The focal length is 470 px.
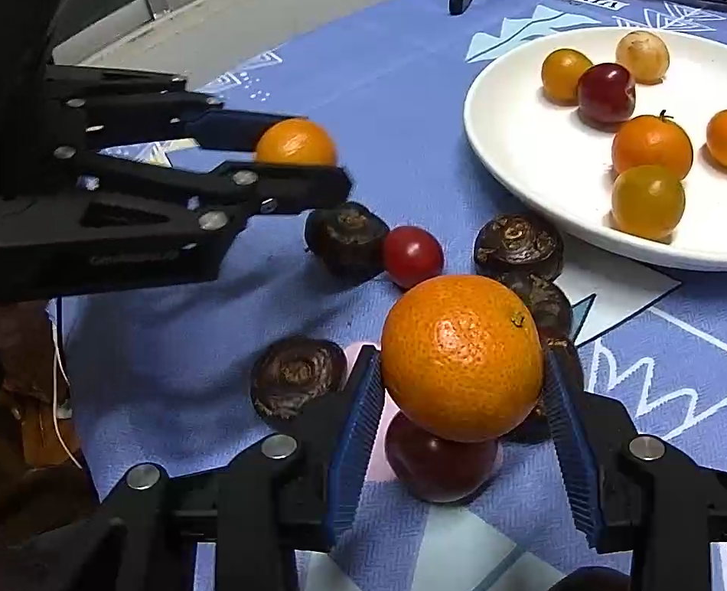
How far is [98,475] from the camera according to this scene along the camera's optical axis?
0.650ft

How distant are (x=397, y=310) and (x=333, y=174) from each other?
69mm

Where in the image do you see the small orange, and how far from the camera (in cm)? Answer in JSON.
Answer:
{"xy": [295, 142], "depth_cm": 17.4}

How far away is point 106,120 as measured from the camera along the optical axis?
0.522 ft

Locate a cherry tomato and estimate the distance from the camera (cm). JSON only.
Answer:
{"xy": [412, 255], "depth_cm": 21.1}

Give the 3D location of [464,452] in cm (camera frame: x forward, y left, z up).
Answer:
(14.1, -3.0, -5.0)

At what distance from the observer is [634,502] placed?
62mm

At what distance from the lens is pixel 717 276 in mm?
177

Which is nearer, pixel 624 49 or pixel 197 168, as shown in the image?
pixel 624 49

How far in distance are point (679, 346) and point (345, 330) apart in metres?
0.15

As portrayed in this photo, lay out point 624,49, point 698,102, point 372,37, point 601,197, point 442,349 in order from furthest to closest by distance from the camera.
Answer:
point 372,37, point 624,49, point 698,102, point 601,197, point 442,349

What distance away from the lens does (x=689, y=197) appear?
0.20 m

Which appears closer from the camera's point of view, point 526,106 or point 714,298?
point 714,298

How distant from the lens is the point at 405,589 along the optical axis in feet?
0.46

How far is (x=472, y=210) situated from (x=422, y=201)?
0.102 feet

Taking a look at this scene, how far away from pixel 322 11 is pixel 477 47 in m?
1.08

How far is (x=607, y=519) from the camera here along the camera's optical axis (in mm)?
60

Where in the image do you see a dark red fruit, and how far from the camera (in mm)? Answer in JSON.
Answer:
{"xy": [438, 464], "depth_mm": 142}

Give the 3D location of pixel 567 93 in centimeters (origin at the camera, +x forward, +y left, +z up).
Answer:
(26.9, -13.1, 13.3)

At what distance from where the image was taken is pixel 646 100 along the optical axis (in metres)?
0.27
